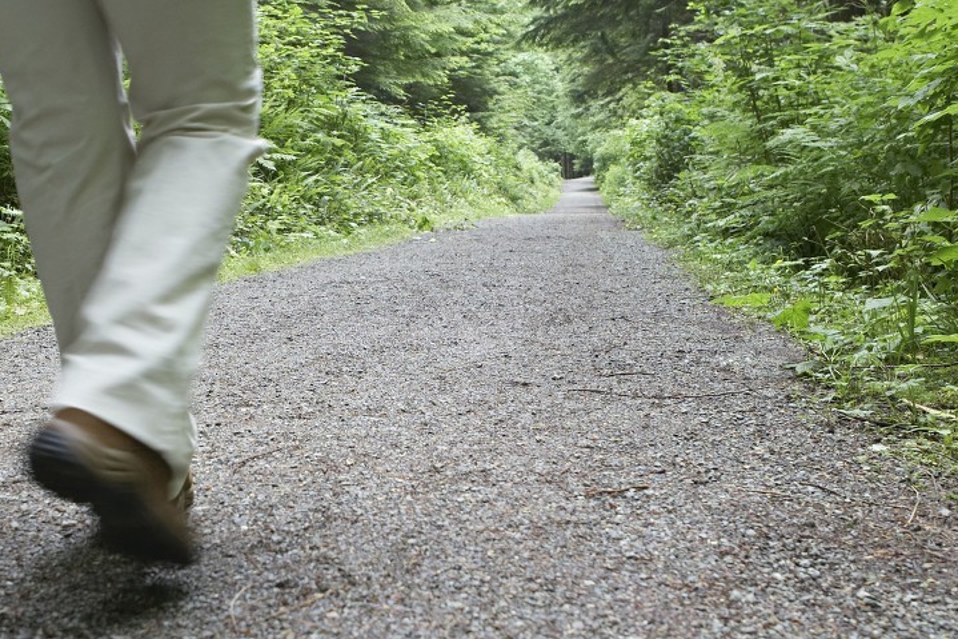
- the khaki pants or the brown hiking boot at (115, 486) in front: The brown hiking boot.
